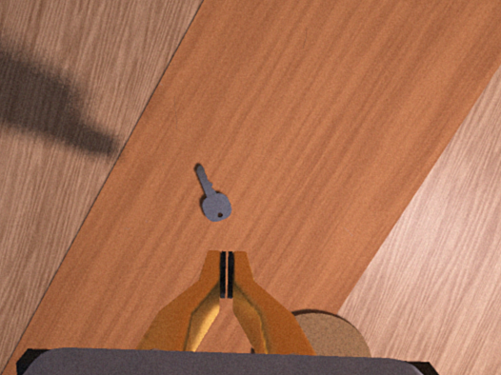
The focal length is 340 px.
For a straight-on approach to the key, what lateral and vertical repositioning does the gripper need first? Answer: 0.011 meters left, 0.004 meters up
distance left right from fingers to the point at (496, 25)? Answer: 0.195 meters right
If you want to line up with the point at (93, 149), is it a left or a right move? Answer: left
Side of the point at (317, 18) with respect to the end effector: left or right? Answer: right
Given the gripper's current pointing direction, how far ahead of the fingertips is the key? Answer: 0.100 meters
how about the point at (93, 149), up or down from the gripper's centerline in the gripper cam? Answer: up
